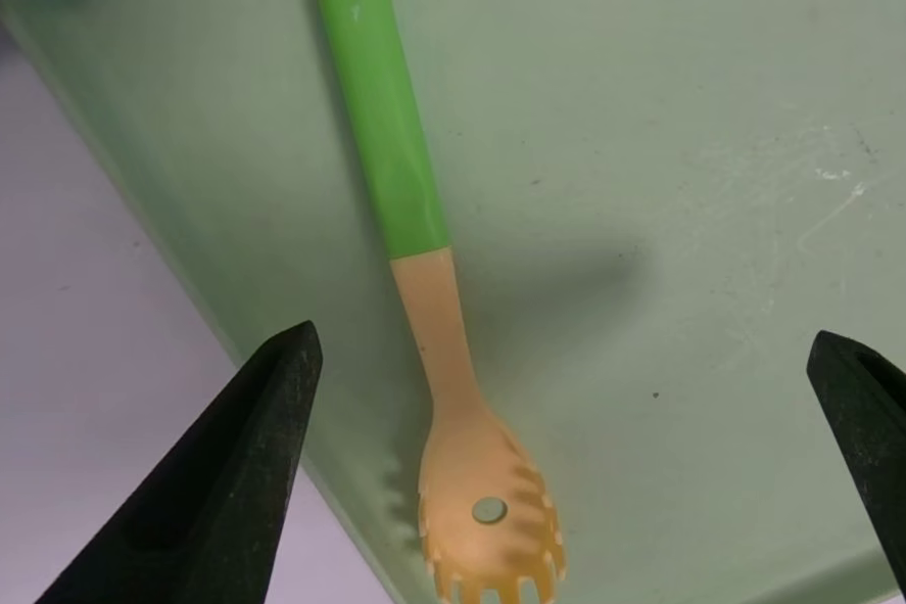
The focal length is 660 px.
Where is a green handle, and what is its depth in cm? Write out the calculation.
Position in the image: (374, 85)
Endpoints: (353, 131), (418, 115)
Span in pixels = sqrt((418 - 353)^2 + (131 - 115)^2) = 67 px
True span ≈ 1.4 cm
Distance = focal length * true span / span in pixels = 660 * 1.4 / 67 = 13.8 cm
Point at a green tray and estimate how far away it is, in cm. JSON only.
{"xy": [742, 175], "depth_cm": 15.9}
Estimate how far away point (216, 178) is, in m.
0.148
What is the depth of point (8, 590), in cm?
18.2
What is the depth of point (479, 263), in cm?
16.0
